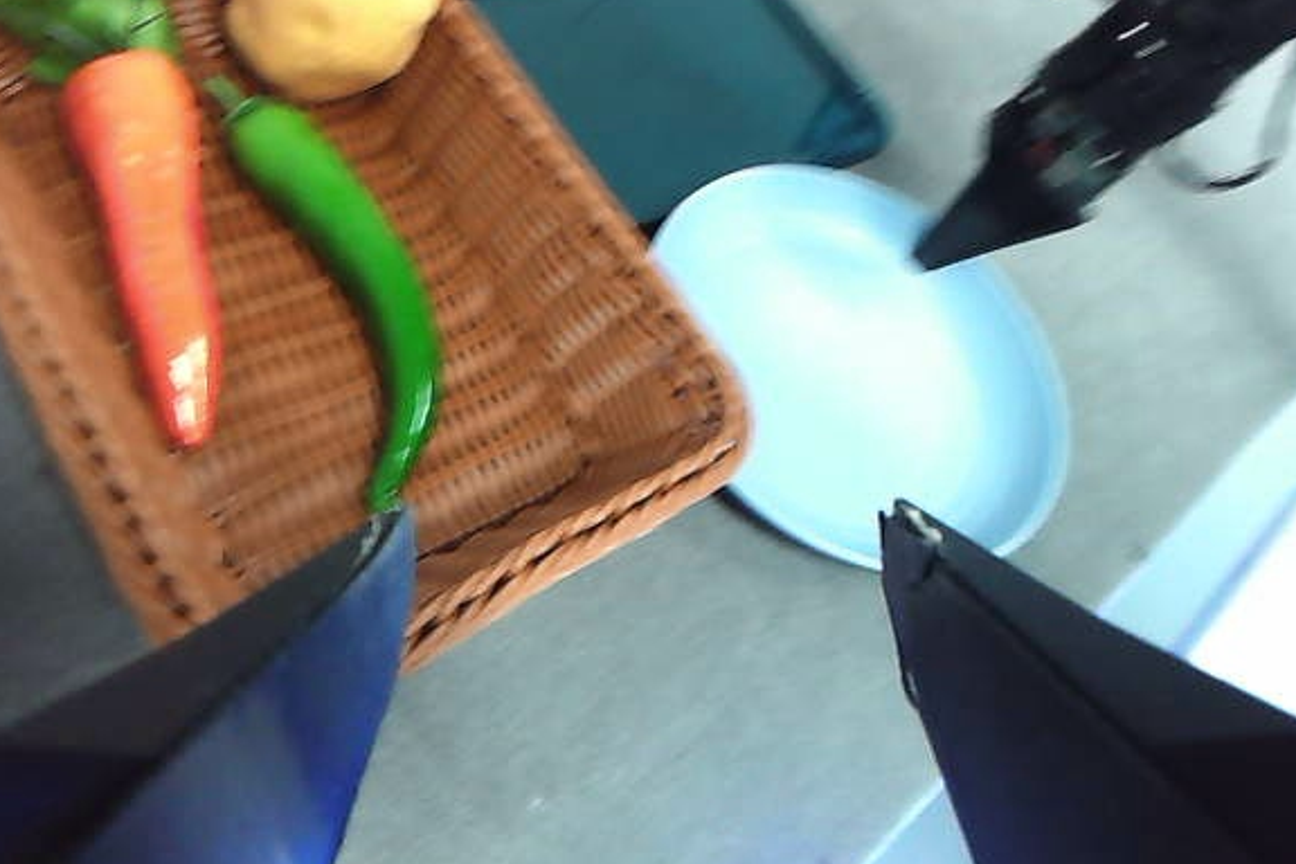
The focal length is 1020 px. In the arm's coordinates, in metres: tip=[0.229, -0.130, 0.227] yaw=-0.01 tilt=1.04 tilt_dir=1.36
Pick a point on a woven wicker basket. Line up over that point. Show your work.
Woven wicker basket: at (592, 356)
Going straight down, the gripper lands at: (408, 860)
Gap right in the picture ≈ 0.038 m
Gap up in the picture ≈ 0.163 m
Picture right, in the arm's axes = (cos(yaw), sin(yaw)) = (cos(-0.01), sin(-0.01)) = (1.000, -0.010)
Picture up, in the arm's axes = (-sin(yaw), cos(yaw)) = (0.010, 1.000)
Move = gap right * picture right + gap up * picture up = 0.038 * (1.000, -0.010) + 0.163 * (0.010, 1.000) = (0.040, 0.163) m
Goal = tip + move = (0.229, -0.130) + (0.040, 0.163) = (0.269, 0.033) m
Distance to move = sqrt(0.040^2 + 0.163^2) = 0.168 m
Lined up before moving (within 0.02 m)? 0.168 >= 0.02, so no
